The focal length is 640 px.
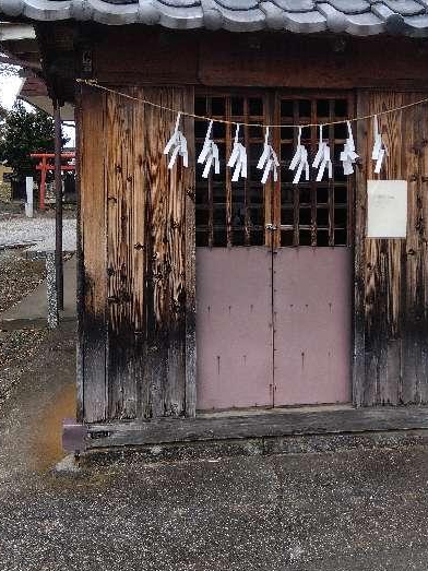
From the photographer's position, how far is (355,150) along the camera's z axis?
4671 mm

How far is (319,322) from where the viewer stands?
497 centimetres

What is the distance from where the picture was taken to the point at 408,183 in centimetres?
474

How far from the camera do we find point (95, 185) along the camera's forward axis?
461 centimetres

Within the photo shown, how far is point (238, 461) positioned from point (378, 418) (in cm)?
113

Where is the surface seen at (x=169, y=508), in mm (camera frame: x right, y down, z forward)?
(-266, 1375, 4191)

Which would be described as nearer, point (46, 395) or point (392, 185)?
point (392, 185)

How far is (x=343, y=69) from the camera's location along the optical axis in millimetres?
4556

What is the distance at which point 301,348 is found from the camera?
16.3 ft

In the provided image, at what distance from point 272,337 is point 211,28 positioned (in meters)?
2.33

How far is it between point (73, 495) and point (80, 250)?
1.64 metres

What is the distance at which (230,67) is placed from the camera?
4500 mm

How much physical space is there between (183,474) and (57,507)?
848 mm

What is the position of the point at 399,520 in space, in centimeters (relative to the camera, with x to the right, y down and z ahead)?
(112, 141, 396)

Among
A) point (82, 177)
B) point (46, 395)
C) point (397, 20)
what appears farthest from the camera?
point (46, 395)

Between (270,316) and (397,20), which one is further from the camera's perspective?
(270,316)

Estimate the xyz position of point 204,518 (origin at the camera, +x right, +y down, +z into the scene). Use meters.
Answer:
(-0.05, 1.40, 4.07)

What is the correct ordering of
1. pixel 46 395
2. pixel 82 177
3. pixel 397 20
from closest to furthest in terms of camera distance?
pixel 397 20, pixel 82 177, pixel 46 395

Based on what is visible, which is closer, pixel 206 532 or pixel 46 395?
pixel 206 532

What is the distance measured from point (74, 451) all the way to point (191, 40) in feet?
10.1

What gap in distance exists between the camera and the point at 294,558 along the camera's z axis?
363cm

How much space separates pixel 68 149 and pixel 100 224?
3267 cm

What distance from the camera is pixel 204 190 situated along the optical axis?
190 inches
